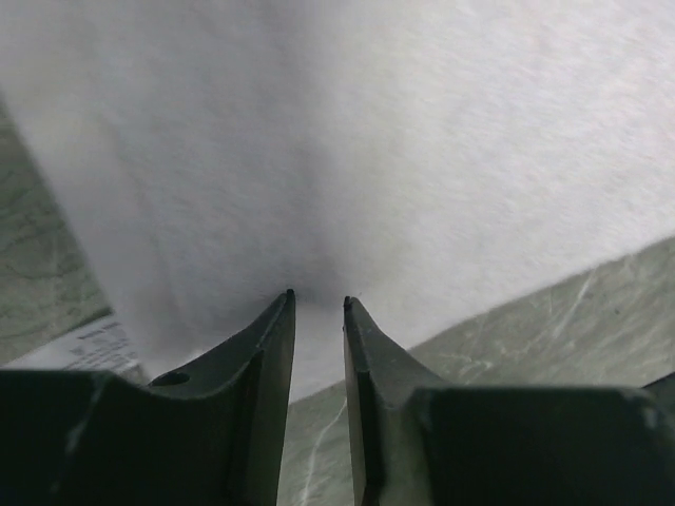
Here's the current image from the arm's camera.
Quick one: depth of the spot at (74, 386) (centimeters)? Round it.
It's about 3 centimeters away.
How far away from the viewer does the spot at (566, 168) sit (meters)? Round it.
Roughly 0.18 meters from the viewpoint.
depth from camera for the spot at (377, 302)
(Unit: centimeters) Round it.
Approximately 18 centimeters.
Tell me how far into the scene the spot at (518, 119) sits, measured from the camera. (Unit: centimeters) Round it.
16 centimeters.
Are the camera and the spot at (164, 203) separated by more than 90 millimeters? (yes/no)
yes
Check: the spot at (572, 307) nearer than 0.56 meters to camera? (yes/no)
yes
